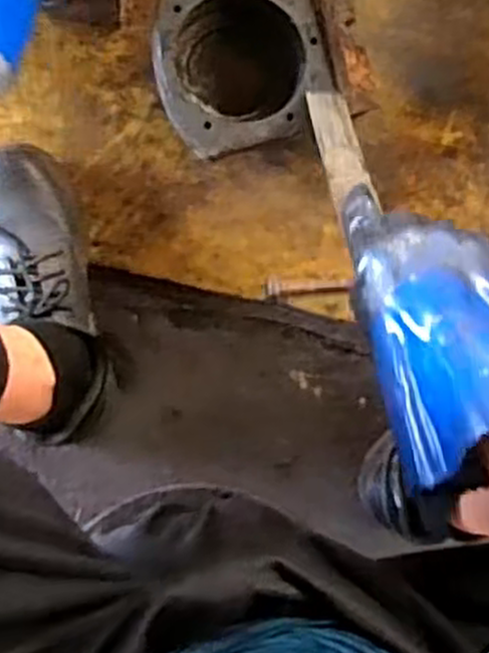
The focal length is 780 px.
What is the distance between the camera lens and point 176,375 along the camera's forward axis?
79.9cm

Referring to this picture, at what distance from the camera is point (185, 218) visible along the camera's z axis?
2.533ft

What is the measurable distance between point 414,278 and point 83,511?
44.3 centimetres

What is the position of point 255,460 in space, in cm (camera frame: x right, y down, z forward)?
(1.3, 12.3, 81.0)

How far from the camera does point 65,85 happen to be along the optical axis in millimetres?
755

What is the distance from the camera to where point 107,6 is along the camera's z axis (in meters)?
0.737

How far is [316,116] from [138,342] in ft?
0.932

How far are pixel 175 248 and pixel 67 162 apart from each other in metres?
0.134

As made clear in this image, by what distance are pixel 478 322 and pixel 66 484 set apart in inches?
18.86

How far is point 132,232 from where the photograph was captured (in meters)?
0.778

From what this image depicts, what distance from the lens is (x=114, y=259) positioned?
0.780 metres

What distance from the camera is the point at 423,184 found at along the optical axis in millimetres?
780

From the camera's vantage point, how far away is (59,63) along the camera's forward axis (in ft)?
2.454

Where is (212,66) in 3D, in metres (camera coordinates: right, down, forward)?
(-0.032, -0.254, 0.738)

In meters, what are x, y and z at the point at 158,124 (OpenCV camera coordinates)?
(-0.086, -0.203, 0.766)

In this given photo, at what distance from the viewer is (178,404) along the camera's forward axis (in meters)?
0.801
